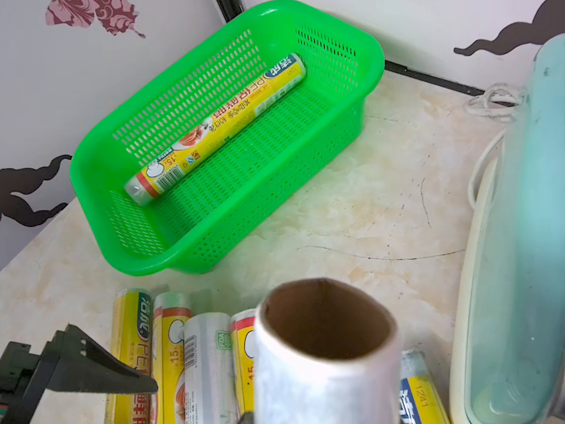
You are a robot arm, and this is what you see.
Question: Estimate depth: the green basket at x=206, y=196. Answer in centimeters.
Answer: 47.1 centimeters

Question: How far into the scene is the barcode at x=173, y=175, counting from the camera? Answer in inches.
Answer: 18.6 inches

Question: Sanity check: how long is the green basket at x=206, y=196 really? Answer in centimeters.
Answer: 37.5 centimeters

